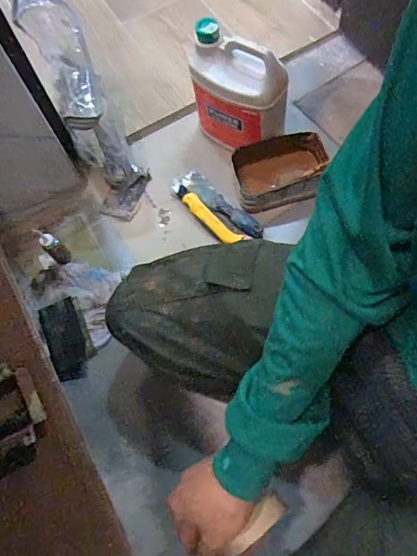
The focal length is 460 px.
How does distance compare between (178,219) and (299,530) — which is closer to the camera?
(299,530)

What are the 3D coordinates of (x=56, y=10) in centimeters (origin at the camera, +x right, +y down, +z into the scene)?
(-27.4, -48.5, 80.7)

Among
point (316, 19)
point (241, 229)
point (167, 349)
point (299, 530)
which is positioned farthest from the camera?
point (316, 19)

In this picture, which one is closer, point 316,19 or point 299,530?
point 299,530

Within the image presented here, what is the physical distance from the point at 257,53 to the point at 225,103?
104 mm

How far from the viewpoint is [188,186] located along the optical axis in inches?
36.36

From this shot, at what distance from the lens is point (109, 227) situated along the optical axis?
909 mm

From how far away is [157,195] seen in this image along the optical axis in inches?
37.22

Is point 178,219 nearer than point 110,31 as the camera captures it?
Yes

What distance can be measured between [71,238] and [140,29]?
0.603 meters

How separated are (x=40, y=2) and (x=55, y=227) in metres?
0.413

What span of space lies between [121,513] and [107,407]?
15.8 cm

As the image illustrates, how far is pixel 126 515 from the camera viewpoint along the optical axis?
0.717 m

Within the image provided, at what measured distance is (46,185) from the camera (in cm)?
91.4

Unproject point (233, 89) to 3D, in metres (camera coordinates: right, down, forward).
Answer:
(0.046, -0.338, 0.790)

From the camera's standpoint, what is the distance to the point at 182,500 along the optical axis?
45.3cm

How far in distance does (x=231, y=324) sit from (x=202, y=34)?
0.524m

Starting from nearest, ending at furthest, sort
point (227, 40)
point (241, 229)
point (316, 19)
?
point (227, 40), point (241, 229), point (316, 19)

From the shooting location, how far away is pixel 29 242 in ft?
2.937

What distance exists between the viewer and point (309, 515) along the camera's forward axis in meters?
0.679

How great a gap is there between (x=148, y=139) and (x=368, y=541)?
81.9 centimetres

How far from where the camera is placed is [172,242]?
903 millimetres

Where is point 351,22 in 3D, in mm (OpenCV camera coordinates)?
(338, -605, 1023)
